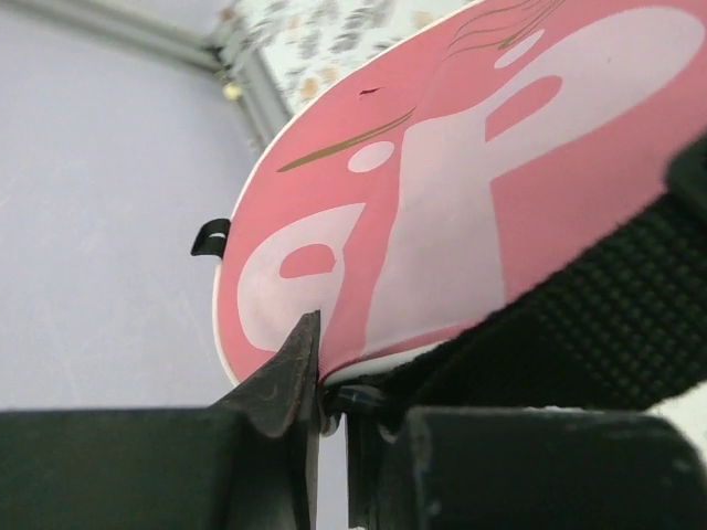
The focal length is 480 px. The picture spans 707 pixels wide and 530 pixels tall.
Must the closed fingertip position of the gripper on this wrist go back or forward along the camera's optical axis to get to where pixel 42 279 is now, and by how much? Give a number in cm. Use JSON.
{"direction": "forward", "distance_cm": 16.5}

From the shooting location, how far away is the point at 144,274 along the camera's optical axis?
37.2cm

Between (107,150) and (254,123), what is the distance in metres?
0.17

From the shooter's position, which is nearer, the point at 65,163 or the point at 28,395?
the point at 28,395

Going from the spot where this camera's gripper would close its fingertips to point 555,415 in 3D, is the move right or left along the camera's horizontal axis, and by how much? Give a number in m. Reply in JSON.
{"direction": "right", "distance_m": 0.019}

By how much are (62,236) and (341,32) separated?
287 millimetres

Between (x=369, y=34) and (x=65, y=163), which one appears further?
(x=369, y=34)

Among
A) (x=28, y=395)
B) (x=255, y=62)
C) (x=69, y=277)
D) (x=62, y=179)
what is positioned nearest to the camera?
(x=28, y=395)

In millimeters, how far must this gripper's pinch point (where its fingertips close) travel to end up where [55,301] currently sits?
255

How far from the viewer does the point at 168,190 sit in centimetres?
43.5

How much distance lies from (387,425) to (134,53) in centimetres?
55.1

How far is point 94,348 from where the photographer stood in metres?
0.32

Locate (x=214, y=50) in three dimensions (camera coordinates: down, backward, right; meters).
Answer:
(-0.255, -0.562, -0.165)

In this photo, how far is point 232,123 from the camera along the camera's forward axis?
0.56 meters

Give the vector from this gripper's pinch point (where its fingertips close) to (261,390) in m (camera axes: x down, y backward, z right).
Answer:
(0.003, 0.060, -0.013)

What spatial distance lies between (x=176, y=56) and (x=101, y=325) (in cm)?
35.3

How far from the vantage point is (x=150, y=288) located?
1.210ft

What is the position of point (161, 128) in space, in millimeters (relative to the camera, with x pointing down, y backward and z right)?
(-136, -471, -192)

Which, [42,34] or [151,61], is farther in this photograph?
[151,61]

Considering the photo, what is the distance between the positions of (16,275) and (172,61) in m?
0.34

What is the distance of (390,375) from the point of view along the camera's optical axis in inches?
3.75

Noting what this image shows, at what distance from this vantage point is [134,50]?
50.3cm

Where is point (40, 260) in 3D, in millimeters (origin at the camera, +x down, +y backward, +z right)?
(-3, -320, -215)

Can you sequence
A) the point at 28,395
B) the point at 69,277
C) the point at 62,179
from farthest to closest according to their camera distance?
the point at 62,179, the point at 69,277, the point at 28,395

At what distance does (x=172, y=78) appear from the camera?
1.719ft

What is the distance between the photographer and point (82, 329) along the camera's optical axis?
315 mm

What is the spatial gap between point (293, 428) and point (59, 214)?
351mm
